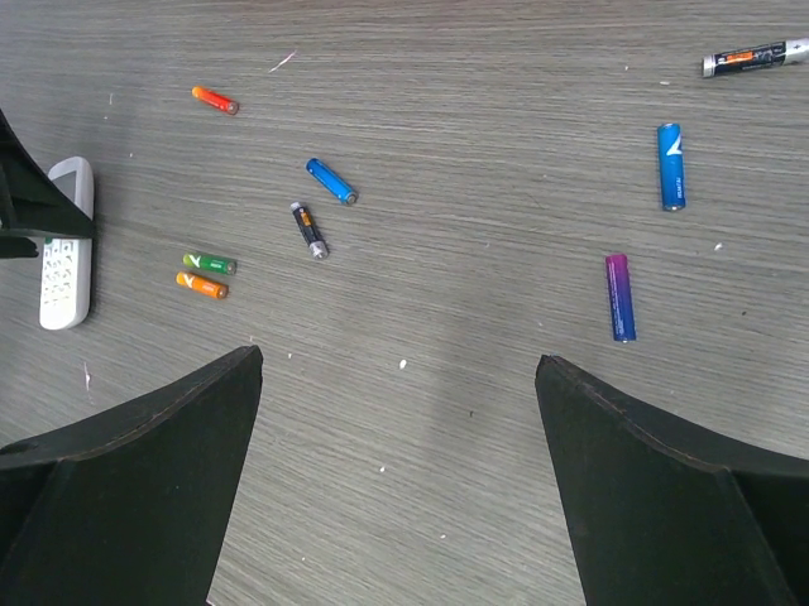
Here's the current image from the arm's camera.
Fingers closer to the purple-blue battery located at (616,264) or the white remote control?
(a) the purple-blue battery
(b) the white remote control
Answer:
a
If you want to line up with the blue battery located at (670,138), is it a left or a right move?
(a) left
(b) right
Answer:
b
How far in front of the end effector tip, along its axis, is the blue battery located at (670,138)?
(a) 0.954 m
(b) 0.257 m
(c) 0.495 m
(d) 0.133 m
Answer:
d
